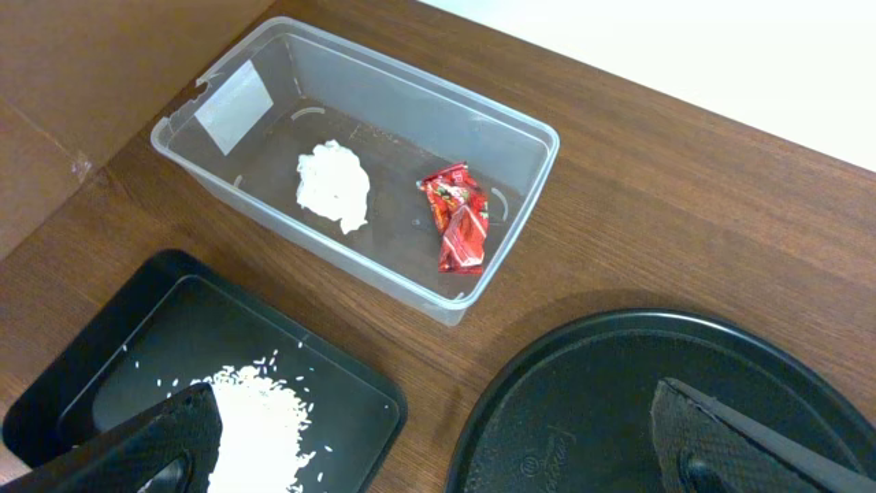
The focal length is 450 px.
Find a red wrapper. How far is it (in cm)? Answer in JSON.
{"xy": [455, 193], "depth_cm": 42.8}
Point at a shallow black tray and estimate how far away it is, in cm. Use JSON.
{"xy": [181, 326], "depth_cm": 40.0}
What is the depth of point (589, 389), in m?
0.378
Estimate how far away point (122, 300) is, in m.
0.381
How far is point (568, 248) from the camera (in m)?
0.442
